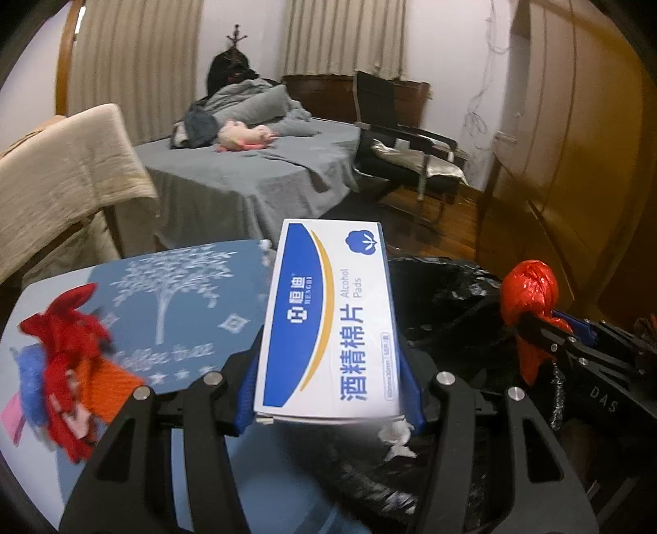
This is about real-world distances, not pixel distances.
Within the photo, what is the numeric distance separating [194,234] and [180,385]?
3.188ft

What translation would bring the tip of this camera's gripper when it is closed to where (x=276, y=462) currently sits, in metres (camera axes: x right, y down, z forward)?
(-0.043, 0.122, 0.028)

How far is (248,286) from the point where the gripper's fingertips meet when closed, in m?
0.219

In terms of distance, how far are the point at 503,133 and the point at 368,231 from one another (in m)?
2.364

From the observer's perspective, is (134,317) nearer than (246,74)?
Yes

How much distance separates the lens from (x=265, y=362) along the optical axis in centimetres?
8.9

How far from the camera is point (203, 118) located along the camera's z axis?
1.279 m

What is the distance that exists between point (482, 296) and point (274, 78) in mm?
3423

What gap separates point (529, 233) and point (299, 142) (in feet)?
3.833

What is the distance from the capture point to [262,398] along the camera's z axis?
0.080 meters

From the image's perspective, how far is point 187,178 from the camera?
2.843ft

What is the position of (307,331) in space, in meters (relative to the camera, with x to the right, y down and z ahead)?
(-0.009, 0.024, 0.098)

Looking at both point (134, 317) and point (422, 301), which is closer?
point (134, 317)

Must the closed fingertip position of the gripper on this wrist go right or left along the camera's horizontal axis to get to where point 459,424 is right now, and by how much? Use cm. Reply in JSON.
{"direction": "right", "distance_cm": 3.6}

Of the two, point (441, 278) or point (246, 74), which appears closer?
point (441, 278)

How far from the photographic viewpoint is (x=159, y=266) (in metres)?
0.325

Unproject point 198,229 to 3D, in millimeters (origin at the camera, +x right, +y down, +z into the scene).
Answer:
(-569, -173, 977)

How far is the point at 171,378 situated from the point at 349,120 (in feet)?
9.042

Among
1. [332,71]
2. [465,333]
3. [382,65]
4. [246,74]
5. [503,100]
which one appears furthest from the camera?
[332,71]

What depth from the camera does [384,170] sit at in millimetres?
1181

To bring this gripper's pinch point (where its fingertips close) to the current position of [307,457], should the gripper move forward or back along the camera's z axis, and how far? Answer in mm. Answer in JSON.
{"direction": "forward", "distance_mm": 22}

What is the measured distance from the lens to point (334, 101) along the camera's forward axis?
2.313 metres

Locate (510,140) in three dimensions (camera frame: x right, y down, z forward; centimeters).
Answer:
(105.4, -75.7, 104.9)

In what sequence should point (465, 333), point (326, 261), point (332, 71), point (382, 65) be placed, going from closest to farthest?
point (326, 261), point (465, 333), point (382, 65), point (332, 71)

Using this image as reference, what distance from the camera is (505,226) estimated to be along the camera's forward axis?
0.861 meters

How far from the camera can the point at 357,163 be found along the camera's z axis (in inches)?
49.41

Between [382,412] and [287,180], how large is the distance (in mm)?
923
